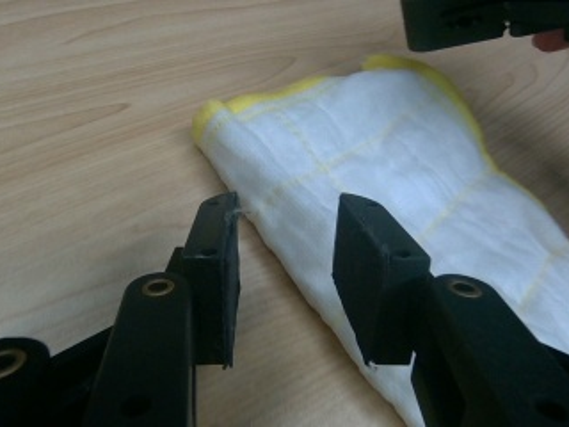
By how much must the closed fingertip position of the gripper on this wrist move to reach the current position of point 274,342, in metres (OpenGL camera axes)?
(-0.003, -0.035, -0.015)

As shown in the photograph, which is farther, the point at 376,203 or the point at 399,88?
the point at 399,88

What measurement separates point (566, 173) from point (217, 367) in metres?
0.226

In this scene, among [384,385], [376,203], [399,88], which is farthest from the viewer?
[399,88]

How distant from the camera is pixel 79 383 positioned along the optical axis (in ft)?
0.193

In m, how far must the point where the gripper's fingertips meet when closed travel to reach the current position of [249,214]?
0.035

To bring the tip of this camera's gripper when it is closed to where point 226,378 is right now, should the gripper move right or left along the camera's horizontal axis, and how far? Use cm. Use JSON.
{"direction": "left", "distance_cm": 1.8}

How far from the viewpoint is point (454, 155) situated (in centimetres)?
18.9

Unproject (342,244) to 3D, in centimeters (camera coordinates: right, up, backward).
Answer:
(1.4, -0.7, -9.4)

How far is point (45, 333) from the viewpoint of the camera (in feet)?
0.356

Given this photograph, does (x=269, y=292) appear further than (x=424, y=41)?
No

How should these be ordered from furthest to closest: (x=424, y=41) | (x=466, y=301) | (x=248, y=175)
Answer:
(x=424, y=41) → (x=248, y=175) → (x=466, y=301)

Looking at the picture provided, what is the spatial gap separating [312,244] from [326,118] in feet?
0.216

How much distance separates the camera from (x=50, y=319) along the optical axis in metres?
0.111

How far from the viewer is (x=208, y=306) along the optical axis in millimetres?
78

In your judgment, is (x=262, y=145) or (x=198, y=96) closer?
(x=262, y=145)

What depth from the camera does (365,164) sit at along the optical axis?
16.9 cm

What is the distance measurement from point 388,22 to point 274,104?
0.152 m

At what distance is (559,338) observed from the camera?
143mm

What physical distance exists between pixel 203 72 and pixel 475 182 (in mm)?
141

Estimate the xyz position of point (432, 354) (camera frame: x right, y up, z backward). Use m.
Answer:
(0.026, -0.025, -0.071)

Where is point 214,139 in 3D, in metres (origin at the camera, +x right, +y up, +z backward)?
(-0.028, 0.029, -0.149)

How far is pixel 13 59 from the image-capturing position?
0.517 feet

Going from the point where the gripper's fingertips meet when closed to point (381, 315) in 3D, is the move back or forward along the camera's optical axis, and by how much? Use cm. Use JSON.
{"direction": "back", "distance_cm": 3.6}

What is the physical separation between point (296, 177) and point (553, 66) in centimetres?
27.0

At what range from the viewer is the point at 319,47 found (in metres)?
0.229

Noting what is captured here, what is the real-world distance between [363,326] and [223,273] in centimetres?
3.2
